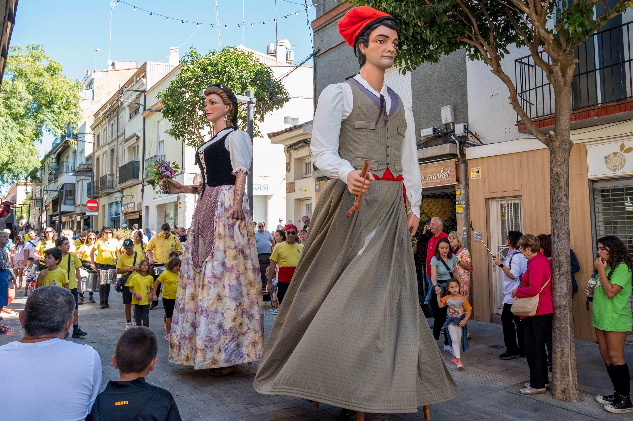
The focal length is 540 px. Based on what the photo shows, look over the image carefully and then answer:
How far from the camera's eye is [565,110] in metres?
4.85

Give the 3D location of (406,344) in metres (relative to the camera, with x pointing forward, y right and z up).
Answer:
(3.13, 0.52, -0.78)

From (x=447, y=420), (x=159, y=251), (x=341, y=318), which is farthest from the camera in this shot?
(x=159, y=251)

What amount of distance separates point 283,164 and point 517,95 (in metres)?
17.8

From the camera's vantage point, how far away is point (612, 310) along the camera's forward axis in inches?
178

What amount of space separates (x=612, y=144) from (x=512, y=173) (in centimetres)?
167

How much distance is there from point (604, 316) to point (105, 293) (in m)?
9.33

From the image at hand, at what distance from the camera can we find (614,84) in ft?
24.5

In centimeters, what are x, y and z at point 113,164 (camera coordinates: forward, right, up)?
(3459, -1325, 303)

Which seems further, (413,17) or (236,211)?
(413,17)

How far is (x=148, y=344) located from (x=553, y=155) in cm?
397

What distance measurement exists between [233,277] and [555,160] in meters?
3.08

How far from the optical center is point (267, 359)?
348cm

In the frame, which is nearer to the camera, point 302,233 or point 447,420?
point 447,420

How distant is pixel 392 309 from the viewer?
3.20m

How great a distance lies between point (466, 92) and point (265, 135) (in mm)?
14720

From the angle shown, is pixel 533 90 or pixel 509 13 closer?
pixel 509 13

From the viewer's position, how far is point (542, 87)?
8410 mm

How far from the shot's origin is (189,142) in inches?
661

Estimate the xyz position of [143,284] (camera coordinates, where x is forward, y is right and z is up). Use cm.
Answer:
(697, -226, -96)

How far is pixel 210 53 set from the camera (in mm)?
15863

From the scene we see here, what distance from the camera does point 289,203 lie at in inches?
699

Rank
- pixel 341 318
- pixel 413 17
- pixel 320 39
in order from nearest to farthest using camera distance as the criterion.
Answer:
pixel 341 318 → pixel 413 17 → pixel 320 39
